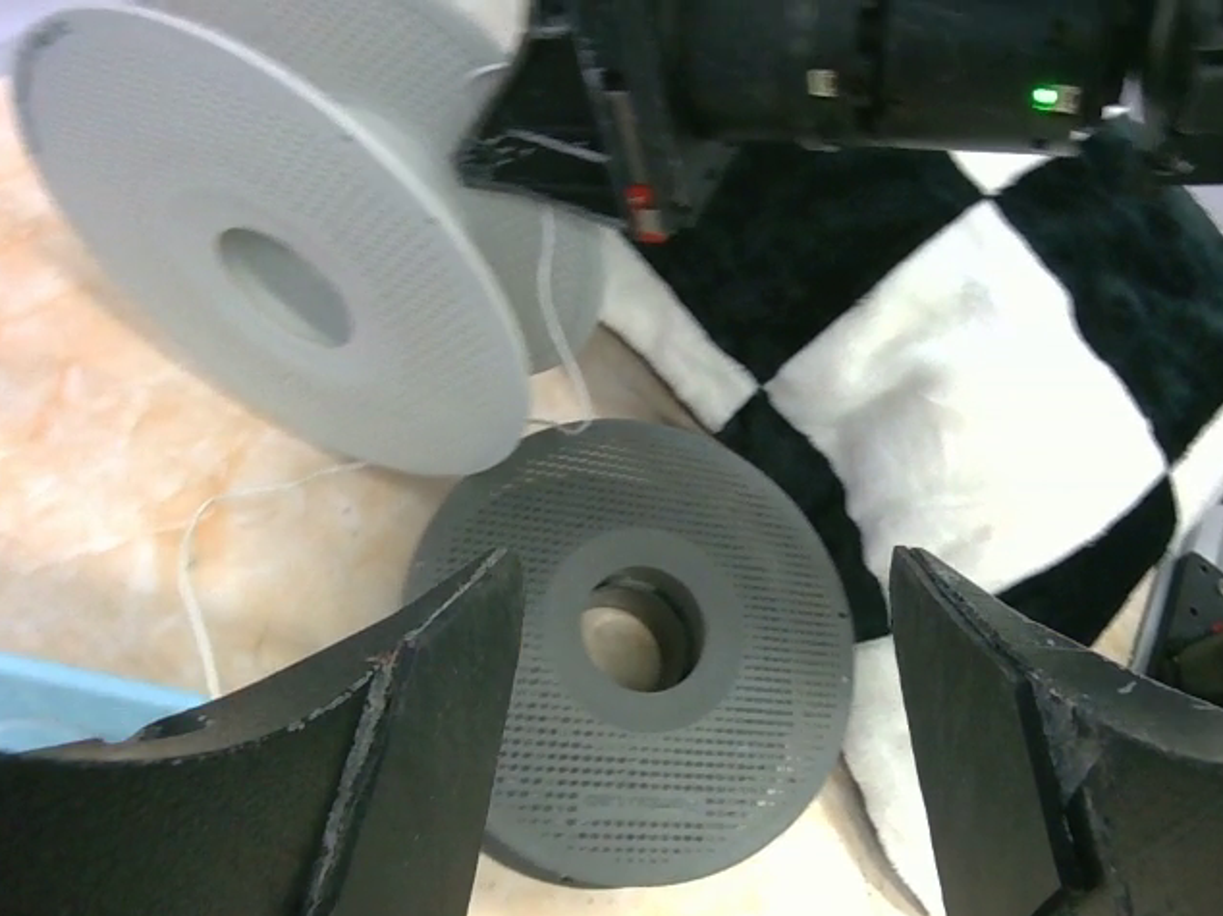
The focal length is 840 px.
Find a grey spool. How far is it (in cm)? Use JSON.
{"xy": [660, 780], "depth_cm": 32.8}
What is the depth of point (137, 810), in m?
0.049
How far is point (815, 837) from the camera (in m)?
0.407
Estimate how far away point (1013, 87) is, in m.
0.198
